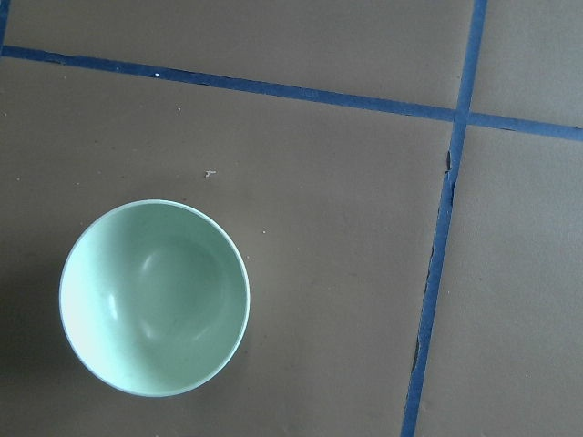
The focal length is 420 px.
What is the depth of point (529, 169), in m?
0.330
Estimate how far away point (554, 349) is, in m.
0.323
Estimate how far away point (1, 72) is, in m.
0.364
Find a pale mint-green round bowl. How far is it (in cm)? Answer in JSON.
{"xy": [155, 293], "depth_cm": 33.5}
